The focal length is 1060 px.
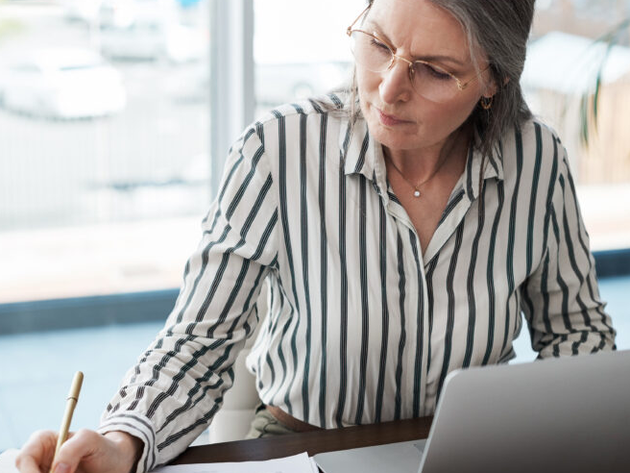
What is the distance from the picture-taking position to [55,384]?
3249 mm

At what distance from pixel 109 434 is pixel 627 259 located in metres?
3.47

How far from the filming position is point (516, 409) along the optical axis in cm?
100

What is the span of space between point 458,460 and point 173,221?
2579mm

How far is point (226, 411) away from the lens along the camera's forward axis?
5.57 feet

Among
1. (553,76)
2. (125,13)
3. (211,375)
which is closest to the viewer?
(211,375)

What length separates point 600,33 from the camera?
152 inches

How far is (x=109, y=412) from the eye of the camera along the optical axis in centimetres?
129

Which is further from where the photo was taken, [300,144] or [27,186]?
[27,186]

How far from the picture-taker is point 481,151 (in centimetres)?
160

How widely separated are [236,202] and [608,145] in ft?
9.41

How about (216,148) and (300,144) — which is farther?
(216,148)

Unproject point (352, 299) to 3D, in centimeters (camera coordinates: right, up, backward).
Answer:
(5, -9, -151)

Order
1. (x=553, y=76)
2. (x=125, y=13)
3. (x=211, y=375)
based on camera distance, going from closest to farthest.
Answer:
(x=211, y=375) → (x=125, y=13) → (x=553, y=76)

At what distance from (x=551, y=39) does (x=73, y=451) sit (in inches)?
119

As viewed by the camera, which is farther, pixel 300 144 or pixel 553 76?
pixel 553 76

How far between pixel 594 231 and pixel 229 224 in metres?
3.02

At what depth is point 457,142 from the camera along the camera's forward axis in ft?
5.38

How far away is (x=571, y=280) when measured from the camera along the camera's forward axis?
1623 mm

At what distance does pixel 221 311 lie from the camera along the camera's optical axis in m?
1.45

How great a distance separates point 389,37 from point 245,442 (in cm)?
56

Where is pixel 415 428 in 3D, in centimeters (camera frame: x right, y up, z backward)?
(13, -25, -138)

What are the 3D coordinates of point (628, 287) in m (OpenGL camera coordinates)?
(1.27, -0.21, -4.26)
